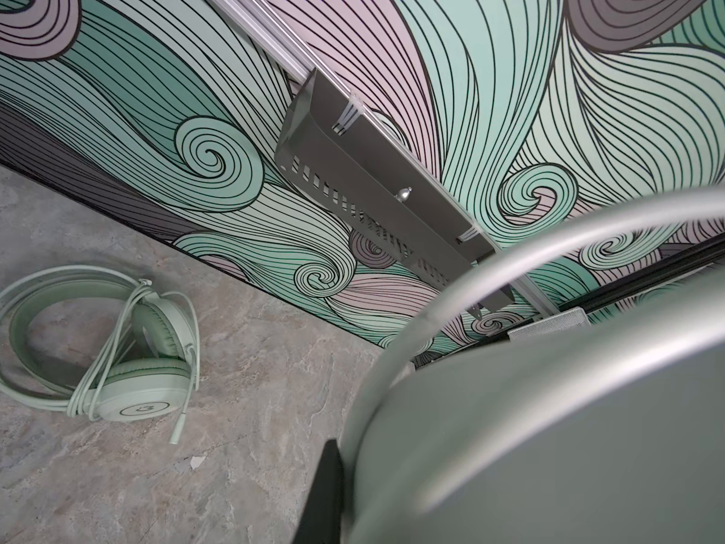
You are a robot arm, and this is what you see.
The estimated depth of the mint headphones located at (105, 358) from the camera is 13 inches.
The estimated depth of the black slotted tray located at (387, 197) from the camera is 13 inches.
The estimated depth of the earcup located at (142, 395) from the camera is 13 inches.
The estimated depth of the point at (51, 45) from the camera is 14 inches.
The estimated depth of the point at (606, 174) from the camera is 20 inches.
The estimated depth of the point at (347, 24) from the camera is 14 inches.
